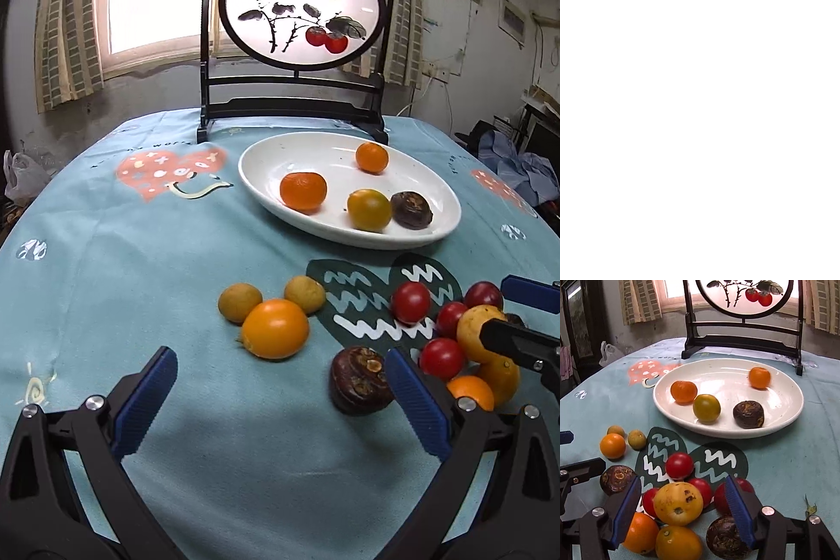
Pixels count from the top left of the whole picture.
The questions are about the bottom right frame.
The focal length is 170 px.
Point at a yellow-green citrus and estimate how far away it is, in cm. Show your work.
Location: (706, 407)
Edges: (692, 409), (720, 409)
Span in the image = 720 - 692 = 28 px
Real span ≈ 3.8 cm
Distance from the camera = focal length × real span / span in the image = 170 × 3.8 / 28 = 23.1 cm
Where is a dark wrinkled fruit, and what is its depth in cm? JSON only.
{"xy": [748, 414], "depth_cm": 20.6}
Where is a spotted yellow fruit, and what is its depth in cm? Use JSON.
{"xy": [677, 503], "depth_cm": 11.6}
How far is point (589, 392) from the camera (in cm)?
39.1
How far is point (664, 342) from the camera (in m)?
0.692
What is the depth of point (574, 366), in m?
1.575
